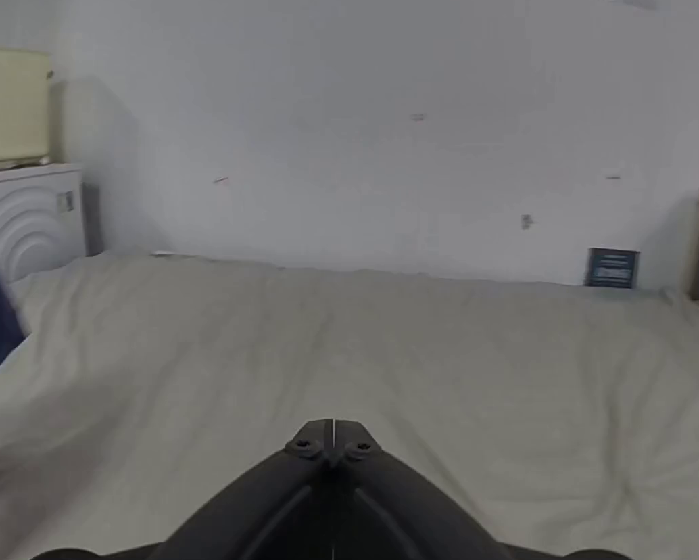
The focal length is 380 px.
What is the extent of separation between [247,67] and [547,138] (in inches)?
37.88

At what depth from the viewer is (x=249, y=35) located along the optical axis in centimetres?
106.0

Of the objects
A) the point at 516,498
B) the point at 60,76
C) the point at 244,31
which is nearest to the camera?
the point at 516,498

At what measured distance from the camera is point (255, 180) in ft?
3.937

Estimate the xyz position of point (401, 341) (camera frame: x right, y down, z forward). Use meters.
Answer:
(0.095, 0.112, 0.685)

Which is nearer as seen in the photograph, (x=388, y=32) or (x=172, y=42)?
(x=388, y=32)

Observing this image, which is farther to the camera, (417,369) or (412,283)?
(412,283)

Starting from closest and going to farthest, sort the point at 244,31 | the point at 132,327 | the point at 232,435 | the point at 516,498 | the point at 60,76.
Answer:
the point at 516,498 → the point at 232,435 → the point at 132,327 → the point at 244,31 → the point at 60,76

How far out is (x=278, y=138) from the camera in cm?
114.2

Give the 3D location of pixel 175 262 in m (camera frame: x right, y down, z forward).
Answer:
(-0.548, -0.052, 1.129)

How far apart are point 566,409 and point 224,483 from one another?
1.494 ft

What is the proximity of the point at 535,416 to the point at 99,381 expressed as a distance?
0.636 m

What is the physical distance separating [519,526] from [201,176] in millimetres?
1302

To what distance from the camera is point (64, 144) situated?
135.2cm

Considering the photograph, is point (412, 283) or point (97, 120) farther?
point (97, 120)

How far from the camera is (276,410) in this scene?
0.485 metres

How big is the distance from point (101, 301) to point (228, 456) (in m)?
0.616

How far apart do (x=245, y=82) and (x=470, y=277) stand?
3.111 feet

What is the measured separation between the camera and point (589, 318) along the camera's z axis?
30.47 inches

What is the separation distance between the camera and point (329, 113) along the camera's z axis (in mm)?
1087

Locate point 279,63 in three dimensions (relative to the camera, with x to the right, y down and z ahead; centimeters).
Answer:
(-21.6, -67.9, 107.0)

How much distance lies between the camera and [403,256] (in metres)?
1.163

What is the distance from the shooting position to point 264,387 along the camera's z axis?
533mm
